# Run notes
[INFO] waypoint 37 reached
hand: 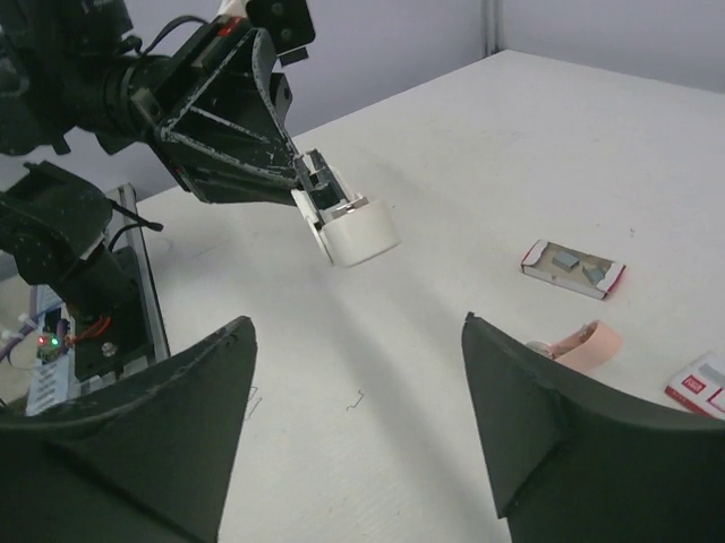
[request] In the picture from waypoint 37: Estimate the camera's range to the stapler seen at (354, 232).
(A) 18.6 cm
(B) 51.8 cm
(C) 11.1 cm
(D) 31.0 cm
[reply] (A) 18.6 cm
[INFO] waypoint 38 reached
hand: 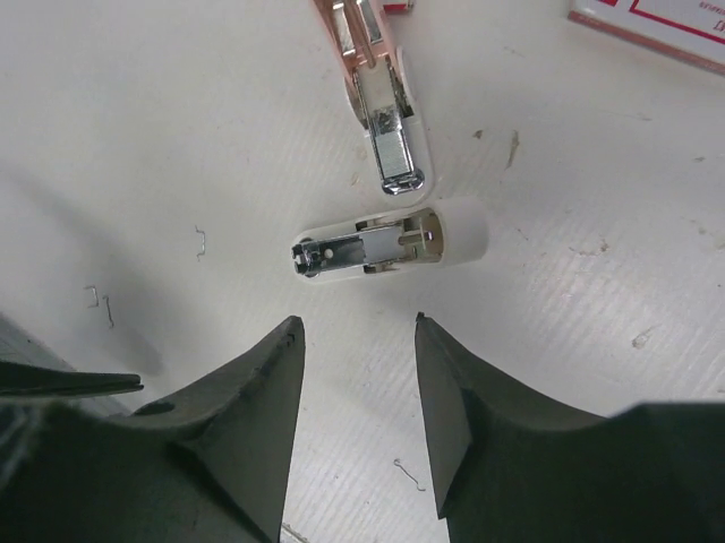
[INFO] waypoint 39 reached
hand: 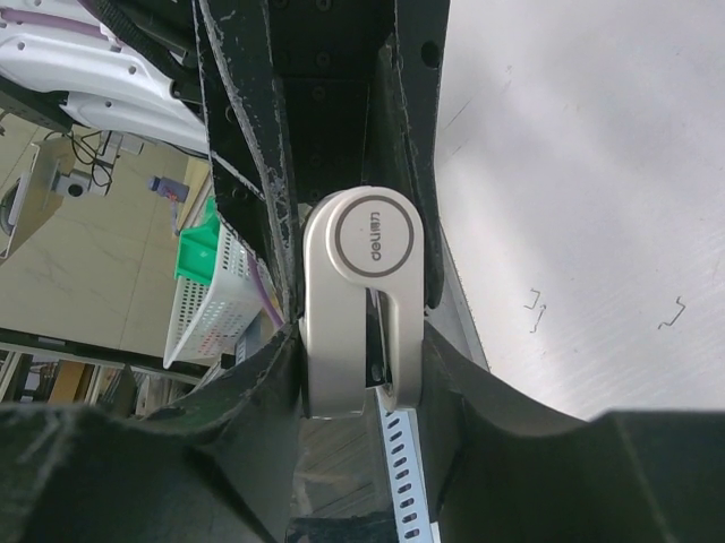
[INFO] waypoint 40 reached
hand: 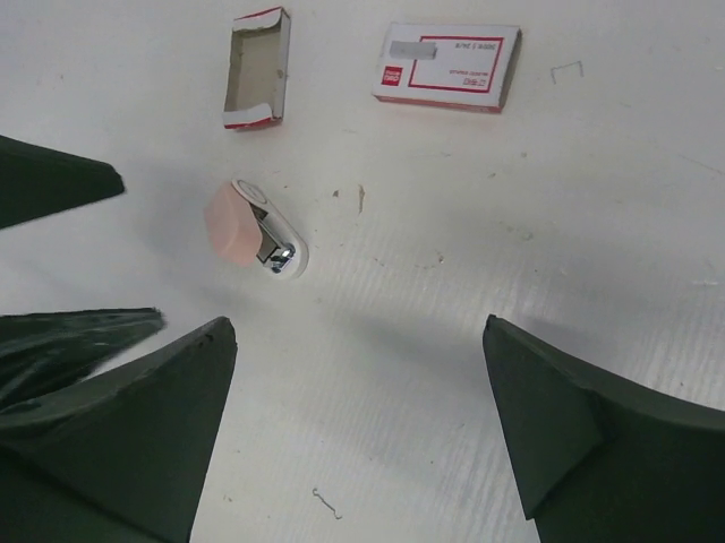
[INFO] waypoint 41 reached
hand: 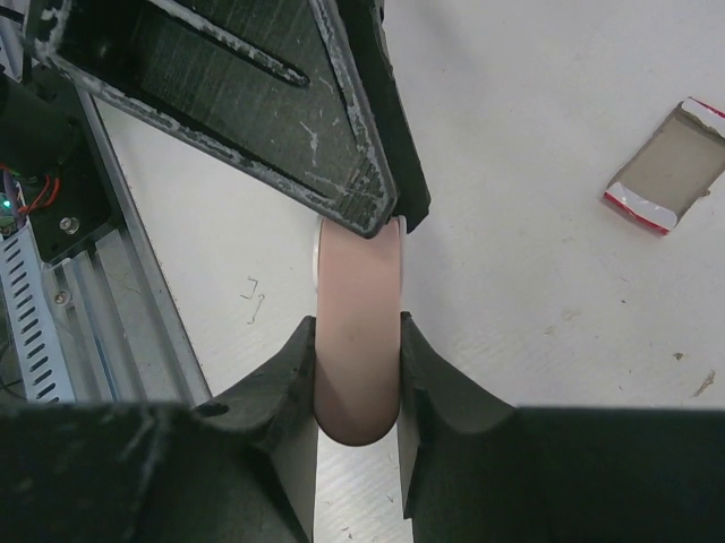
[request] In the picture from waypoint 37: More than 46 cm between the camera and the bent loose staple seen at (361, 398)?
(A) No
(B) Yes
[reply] (A) No
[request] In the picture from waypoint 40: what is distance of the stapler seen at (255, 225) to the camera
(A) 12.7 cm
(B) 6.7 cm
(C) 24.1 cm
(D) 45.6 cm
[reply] (C) 24.1 cm
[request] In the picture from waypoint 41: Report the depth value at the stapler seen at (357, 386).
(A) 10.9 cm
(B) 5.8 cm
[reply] (A) 10.9 cm
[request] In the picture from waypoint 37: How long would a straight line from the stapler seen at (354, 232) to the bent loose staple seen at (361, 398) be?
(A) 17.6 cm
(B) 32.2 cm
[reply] (A) 17.6 cm
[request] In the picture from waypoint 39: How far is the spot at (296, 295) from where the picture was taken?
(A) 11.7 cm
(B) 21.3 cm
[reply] (A) 11.7 cm
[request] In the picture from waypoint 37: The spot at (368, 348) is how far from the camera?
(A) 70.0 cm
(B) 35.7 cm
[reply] (B) 35.7 cm
